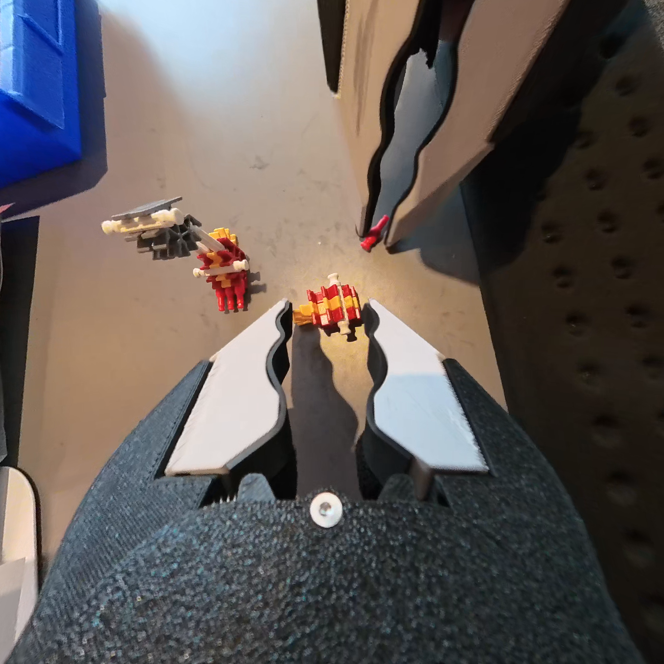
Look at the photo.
Q1. I'd like the distance from the camera to the white rod near (341,305). No need to be exact.
A1. 0.15m from the camera.

Q2. I'd like the distance from the camera to the blue bin near (39,89). No need to be exact.
A2. 0.17m from the camera.

Q3. I'd like the distance from the camera to the black studded mat near (592,323). No need to be exact.
A3. 0.12m from the camera.

Q4. I'd like the distance from the camera to the surface at (362,464). No need to be exact.
A4. 0.15m from the camera.

Q5. I'd like the distance from the camera to the surface at (269,34). No need to be exact.
A5. 0.20m from the camera.

Q6. I'd like the distance from the camera to the surface at (39,413). No need to be exact.
A6. 0.19m from the camera.

Q7. how far away is the surface at (47,398) from the camera in this shot
No need to be exact.
A7. Approximately 0.19m.

Q8. I want to know how far the surface at (483,470) is from the camera. No need to be exact.
A8. Close to 0.06m.

